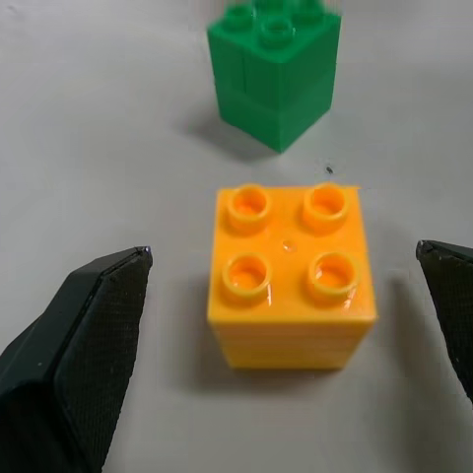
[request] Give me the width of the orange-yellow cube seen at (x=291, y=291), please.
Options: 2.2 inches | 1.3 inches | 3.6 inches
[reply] 1.3 inches
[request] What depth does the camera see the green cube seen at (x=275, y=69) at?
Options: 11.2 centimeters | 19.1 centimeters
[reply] 11.2 centimeters
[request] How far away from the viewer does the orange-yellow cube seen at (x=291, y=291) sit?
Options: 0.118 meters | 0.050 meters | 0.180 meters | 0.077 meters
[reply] 0.077 meters
